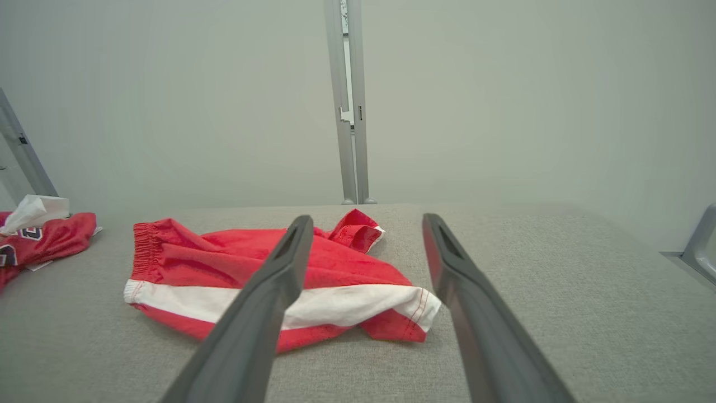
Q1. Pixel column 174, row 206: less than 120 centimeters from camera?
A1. Yes.

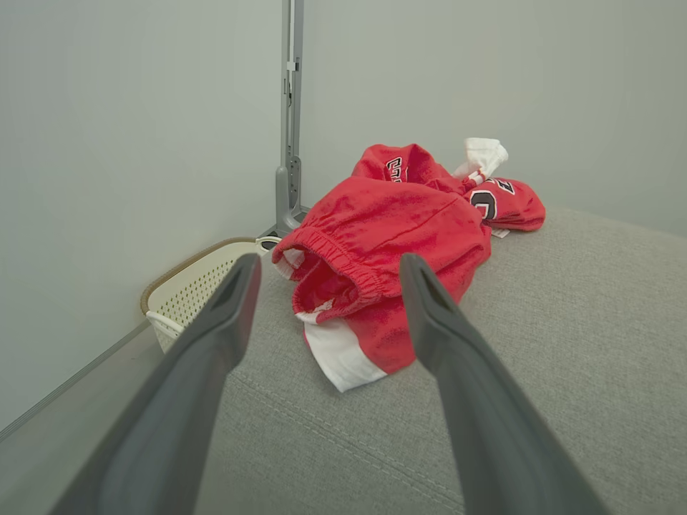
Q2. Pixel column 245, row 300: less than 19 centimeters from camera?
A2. Yes.

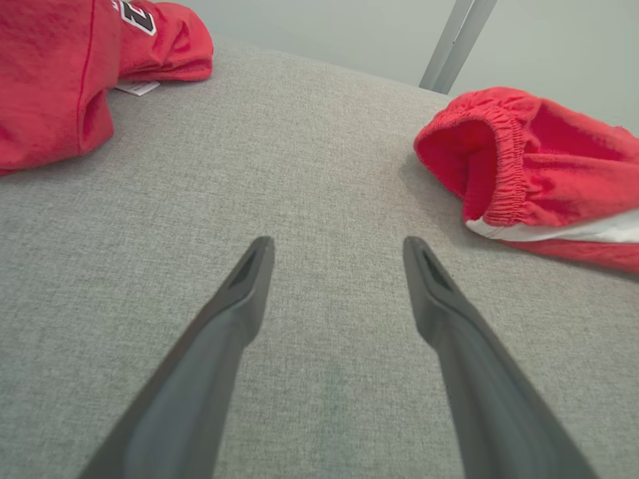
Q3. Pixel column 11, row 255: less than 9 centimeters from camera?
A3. No.

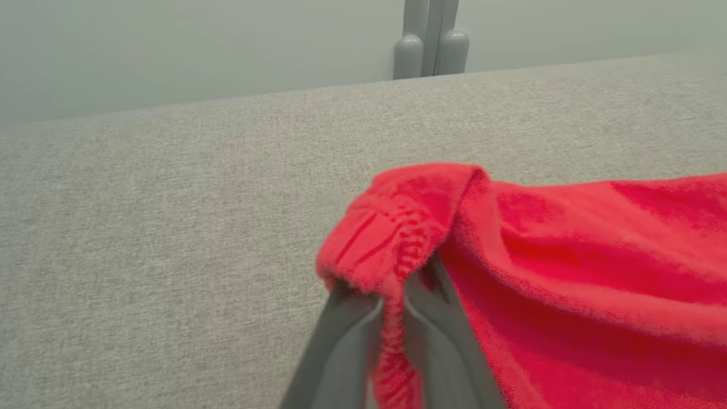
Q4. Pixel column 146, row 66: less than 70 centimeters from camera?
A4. Yes.

